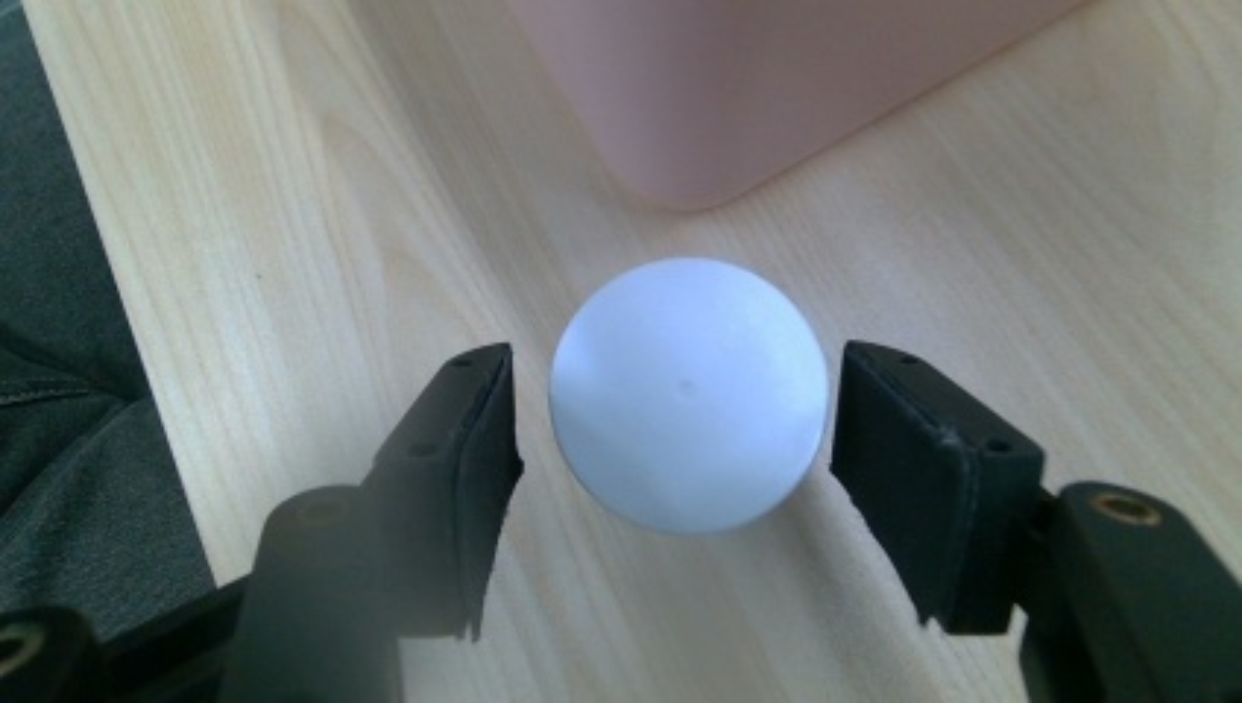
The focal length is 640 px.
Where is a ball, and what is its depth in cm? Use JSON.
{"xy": [686, 388], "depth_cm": 9.3}
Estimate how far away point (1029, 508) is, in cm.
6.9
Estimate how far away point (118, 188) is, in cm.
17.6
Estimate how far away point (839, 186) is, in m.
0.15
